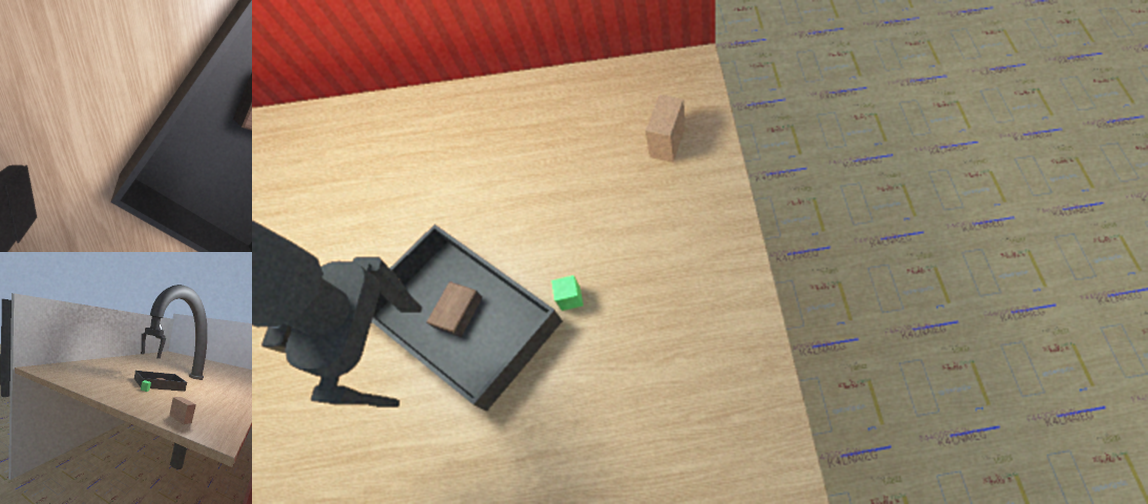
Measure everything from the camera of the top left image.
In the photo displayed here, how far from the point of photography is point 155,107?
0.748 ft

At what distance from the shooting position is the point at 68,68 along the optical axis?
0.748 ft

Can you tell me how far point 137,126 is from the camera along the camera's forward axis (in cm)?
23.5

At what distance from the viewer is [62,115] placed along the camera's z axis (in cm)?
24.0

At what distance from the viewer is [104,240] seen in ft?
0.894

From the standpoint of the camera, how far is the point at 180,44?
21.1 cm

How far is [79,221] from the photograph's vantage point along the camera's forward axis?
0.269 m

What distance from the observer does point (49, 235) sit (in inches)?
10.93
